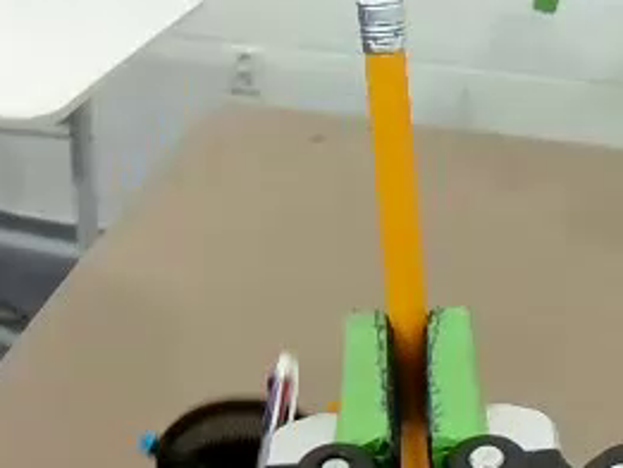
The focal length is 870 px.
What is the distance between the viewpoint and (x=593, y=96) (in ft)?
6.001

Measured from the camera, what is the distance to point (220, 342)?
0.623 m

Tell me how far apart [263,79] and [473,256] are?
1.350 m

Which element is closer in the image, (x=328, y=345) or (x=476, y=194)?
(x=328, y=345)

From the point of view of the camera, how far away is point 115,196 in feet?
7.508

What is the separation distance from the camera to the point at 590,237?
0.761m

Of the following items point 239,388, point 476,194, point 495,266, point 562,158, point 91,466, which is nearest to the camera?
point 91,466

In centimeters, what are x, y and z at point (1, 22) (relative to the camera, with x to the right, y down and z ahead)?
(-47.9, -31.1, 123.9)

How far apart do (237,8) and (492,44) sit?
58.3cm

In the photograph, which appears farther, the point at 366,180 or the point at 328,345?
the point at 366,180

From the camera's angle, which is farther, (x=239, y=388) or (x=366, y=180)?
(x=366, y=180)

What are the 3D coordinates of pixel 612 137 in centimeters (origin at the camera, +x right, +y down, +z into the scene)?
(67.8, -21.0, 186.4)

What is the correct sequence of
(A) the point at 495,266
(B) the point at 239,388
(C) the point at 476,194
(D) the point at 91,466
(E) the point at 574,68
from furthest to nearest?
(E) the point at 574,68, (C) the point at 476,194, (A) the point at 495,266, (B) the point at 239,388, (D) the point at 91,466

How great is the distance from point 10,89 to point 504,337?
689mm

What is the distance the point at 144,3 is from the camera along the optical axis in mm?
1366

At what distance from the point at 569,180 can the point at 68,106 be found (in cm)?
57.5

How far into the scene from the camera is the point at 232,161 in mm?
870

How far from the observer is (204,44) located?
198.5 cm

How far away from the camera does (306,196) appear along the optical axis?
81.0cm

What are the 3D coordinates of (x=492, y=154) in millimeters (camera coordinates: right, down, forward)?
(193, -84, 907)

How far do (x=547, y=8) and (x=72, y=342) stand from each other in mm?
491

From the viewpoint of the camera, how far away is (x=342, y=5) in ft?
6.105

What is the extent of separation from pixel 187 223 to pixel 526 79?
4.190ft
